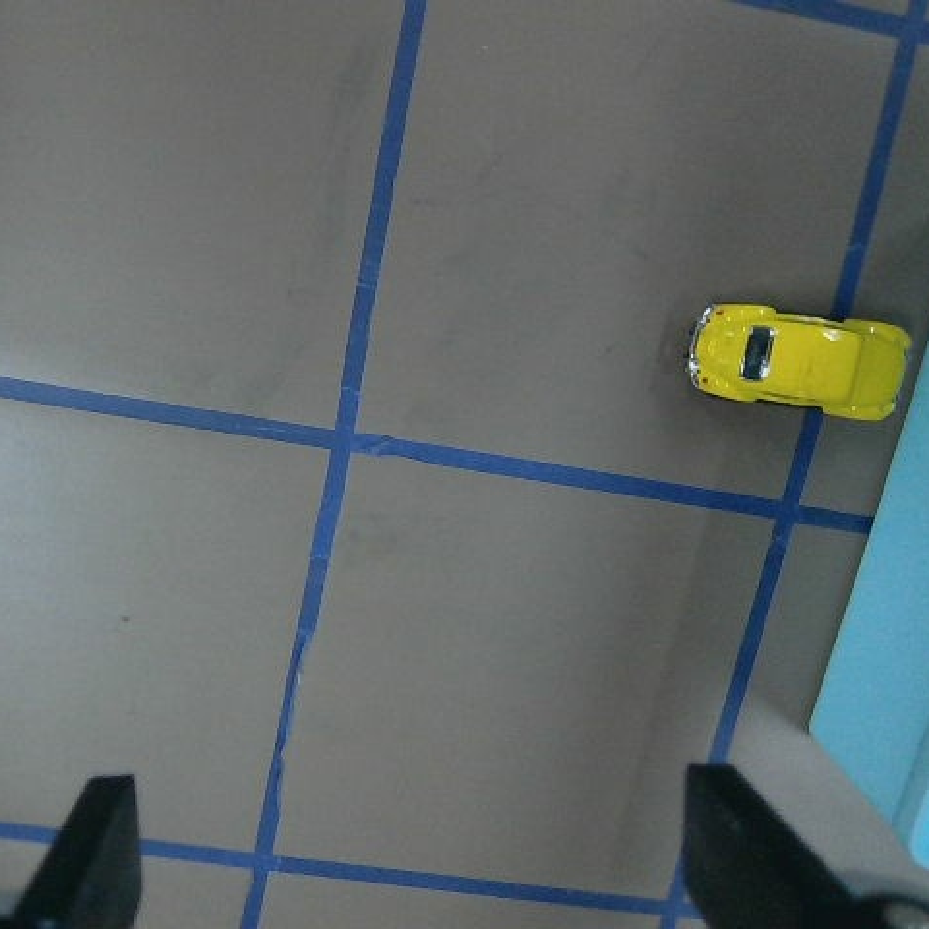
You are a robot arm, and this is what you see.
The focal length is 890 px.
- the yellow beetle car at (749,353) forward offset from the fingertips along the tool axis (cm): 27.6
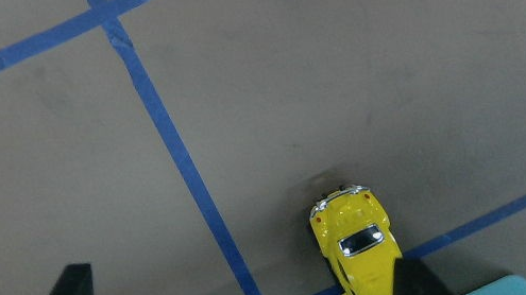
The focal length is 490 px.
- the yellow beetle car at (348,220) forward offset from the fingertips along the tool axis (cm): 10.5
